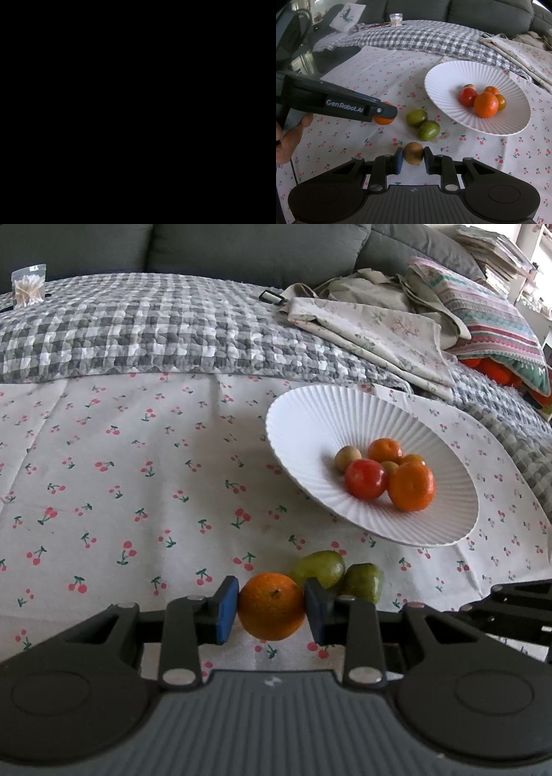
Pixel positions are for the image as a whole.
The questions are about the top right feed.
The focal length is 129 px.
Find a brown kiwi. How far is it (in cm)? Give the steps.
Pixel: (413, 155)
Edges: (413, 142), (413, 165)
Size in pixels = 165 − 142 = 23 px
Real size ≈ 2.4 cm
Distance = focal length × real size ÷ size in pixels = 129 × 2.4 ÷ 23 = 13.5 cm
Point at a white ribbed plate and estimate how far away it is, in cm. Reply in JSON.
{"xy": [450, 72], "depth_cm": 26.2}
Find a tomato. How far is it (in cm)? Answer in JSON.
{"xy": [468, 96], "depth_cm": 20.5}
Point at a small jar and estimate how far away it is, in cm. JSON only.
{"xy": [395, 19], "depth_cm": 54.7}
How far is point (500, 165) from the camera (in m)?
0.148
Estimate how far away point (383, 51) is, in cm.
45.9
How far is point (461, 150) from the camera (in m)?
0.172
